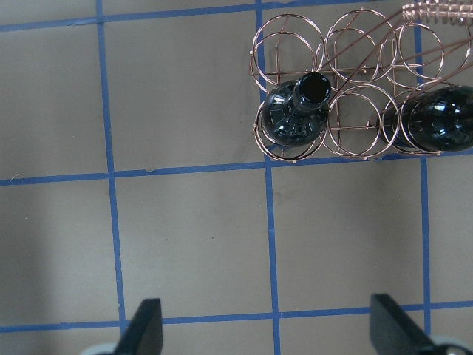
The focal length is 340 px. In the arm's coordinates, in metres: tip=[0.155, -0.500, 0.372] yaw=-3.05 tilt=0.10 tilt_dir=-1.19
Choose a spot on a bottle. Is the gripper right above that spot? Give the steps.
Bottle: pixel (301, 121)
Spot straight below the gripper: (253, 214)
Error right in the picture: about 0.047 m
Error up in the picture: about 0.113 m
Picture right, in the arm's axes = (cos(yaw), sin(yaw)) = (cos(-3.05), sin(-3.05)) = (-0.996, -0.091)
Picture up, in the arm's axes = (-sin(yaw), cos(yaw)) = (0.091, -0.996)
Move = error right * picture right + error up * picture up = 0.047 * (-0.996, -0.091) + 0.113 * (0.091, -0.996) = (-0.037, -0.117) m
Target = tip + move = (0.155, -0.500) + (-0.037, -0.117) = (0.118, -0.617) m
Distance to move = sqrt((-0.037)^2 + (-0.117)^2) = 0.123 m
Lined up (within 0.02 m)? 0.123 >= 0.02, so no
